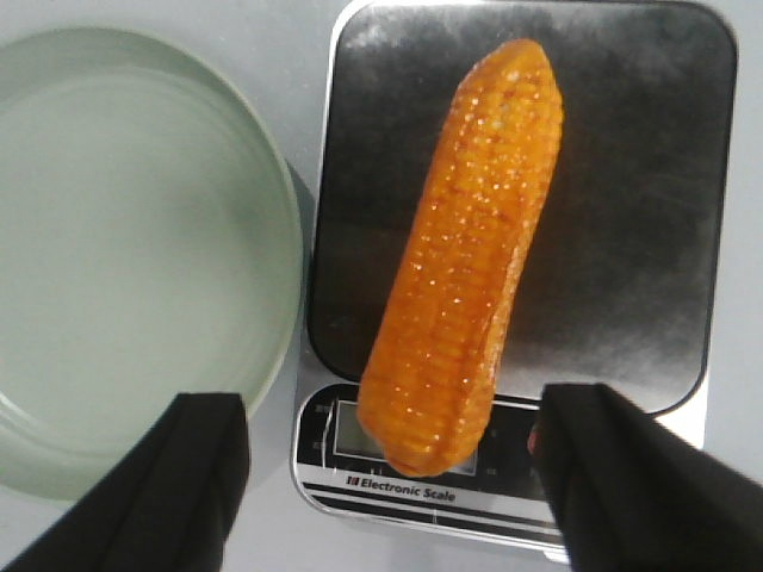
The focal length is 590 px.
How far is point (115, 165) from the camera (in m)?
0.261
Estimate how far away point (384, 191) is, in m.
0.212
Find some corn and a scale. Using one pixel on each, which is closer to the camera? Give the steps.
Corn: pixel (427, 384), depth ≈ 17.0 cm
Scale: pixel (613, 309), depth ≈ 20.0 cm
Comparison: 17.0 < 20.0
Answer: corn
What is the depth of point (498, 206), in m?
0.168
